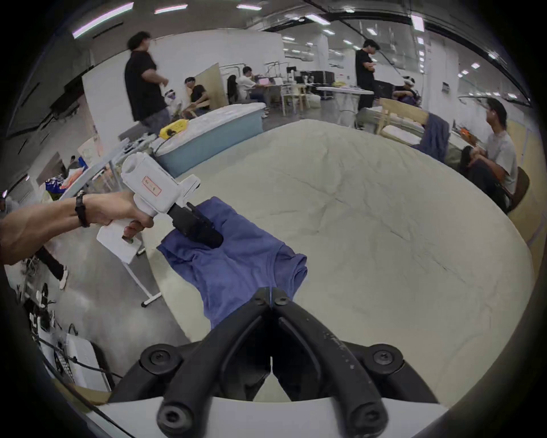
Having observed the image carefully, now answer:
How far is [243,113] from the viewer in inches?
25.84

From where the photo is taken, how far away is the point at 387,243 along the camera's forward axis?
29.5 centimetres

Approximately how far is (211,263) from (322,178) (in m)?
0.39

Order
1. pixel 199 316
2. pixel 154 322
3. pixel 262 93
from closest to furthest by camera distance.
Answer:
pixel 199 316 → pixel 154 322 → pixel 262 93

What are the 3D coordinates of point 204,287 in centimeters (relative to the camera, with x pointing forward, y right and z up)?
(26.1, -12.7, -12.3)

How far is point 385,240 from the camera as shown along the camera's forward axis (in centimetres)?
30.1

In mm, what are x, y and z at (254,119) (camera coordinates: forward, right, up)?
(738, -102, 524)

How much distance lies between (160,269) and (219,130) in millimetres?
608

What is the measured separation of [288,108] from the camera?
369.1 centimetres

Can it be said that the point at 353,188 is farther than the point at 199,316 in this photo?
Yes

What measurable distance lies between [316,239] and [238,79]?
3.68 metres

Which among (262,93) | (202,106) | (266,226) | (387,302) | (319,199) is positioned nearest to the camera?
(387,302)

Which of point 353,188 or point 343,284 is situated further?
point 353,188

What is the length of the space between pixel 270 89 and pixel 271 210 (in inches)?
168.47

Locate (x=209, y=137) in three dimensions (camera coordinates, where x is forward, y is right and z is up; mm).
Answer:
(619, -281, 359)

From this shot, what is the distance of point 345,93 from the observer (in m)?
1.27

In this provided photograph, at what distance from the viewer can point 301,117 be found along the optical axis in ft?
9.76

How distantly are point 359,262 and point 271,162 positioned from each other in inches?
17.93

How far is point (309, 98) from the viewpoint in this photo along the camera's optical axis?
3.52m

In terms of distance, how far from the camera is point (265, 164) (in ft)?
1.86

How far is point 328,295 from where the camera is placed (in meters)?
0.25

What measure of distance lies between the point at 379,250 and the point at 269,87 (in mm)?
3935

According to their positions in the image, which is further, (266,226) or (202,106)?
(202,106)
